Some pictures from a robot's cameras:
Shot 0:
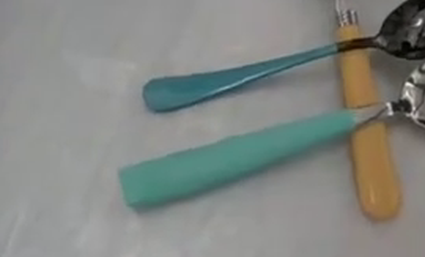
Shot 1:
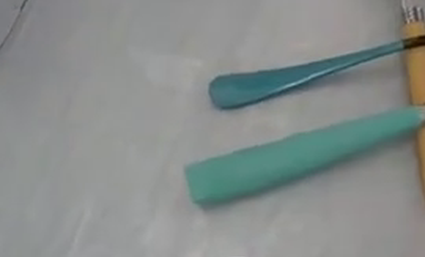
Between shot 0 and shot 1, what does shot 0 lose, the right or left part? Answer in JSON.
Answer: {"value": "left"}
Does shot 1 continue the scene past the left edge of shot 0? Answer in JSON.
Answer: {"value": "yes"}
